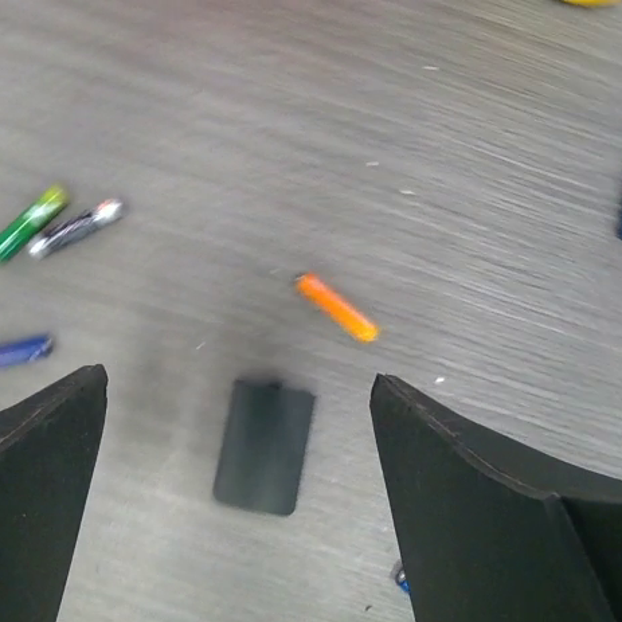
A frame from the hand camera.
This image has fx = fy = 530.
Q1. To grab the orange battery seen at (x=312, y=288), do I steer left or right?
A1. I'm going with right.

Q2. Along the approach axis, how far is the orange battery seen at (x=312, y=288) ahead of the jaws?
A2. Estimated 0.082 m.

